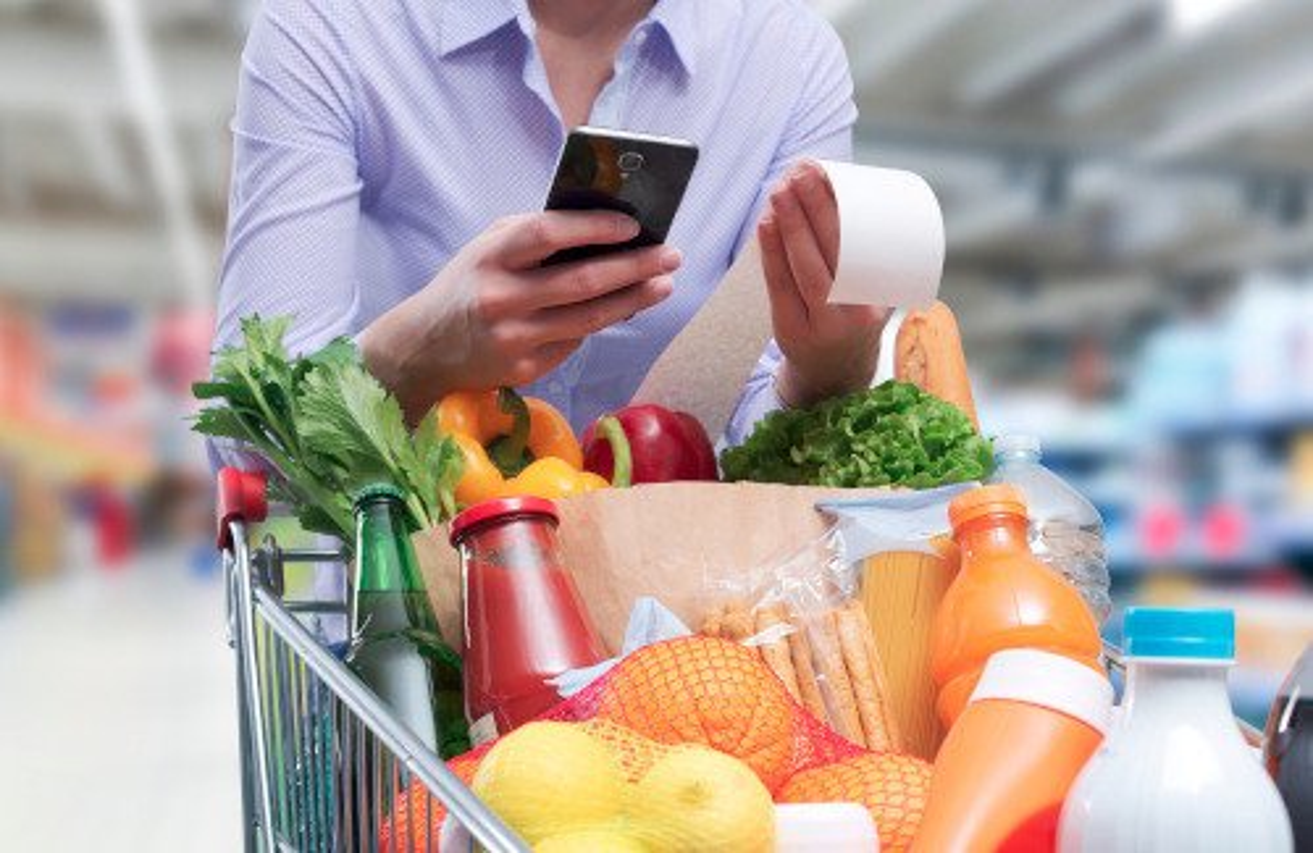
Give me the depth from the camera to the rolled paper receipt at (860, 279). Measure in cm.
About 152.2 centimeters.
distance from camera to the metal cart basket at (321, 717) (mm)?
1353 millimeters.
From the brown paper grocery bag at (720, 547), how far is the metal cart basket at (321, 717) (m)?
~0.257 meters
